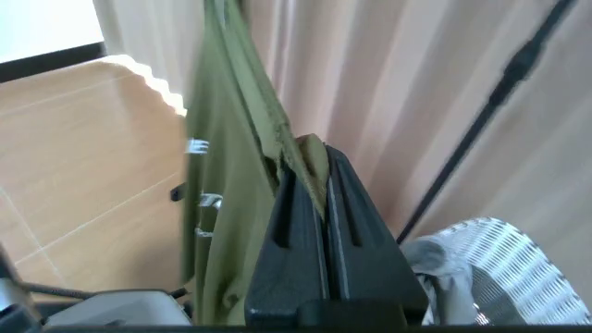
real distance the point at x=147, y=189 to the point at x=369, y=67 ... 35in
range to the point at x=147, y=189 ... 43in
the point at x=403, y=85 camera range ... 29in
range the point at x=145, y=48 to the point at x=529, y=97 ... 52in
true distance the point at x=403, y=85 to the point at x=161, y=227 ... 34in
